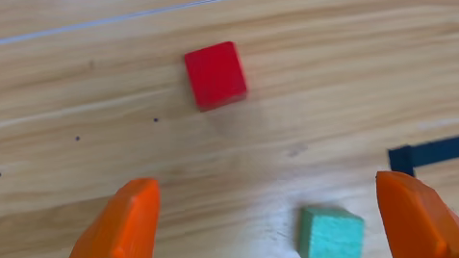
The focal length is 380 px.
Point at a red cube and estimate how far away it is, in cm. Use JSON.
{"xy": [213, 67], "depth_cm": 27.9}
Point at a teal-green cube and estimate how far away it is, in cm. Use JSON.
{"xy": [330, 231], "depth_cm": 28.5}
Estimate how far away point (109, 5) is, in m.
0.315
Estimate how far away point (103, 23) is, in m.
0.315
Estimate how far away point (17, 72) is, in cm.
31.3
